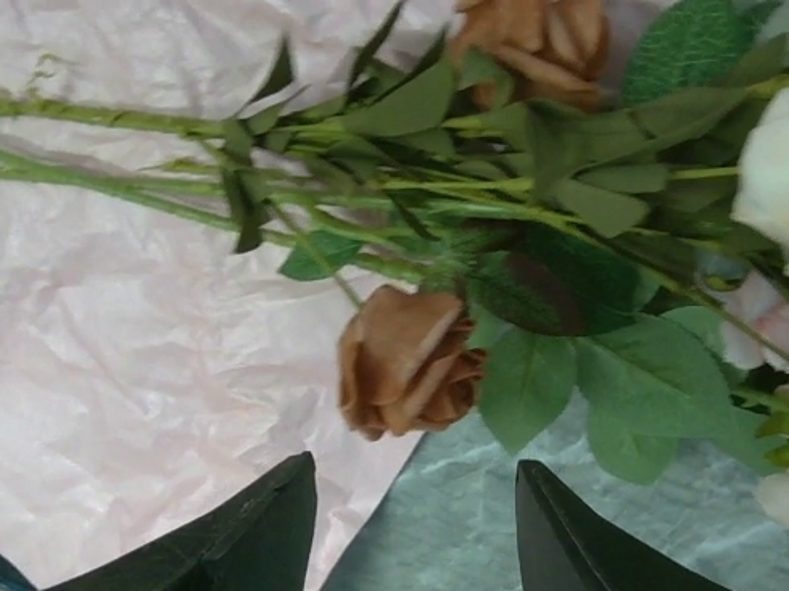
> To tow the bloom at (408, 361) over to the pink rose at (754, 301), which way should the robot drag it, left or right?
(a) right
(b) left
(a)
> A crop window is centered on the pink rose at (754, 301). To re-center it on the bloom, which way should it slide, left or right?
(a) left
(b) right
(a)
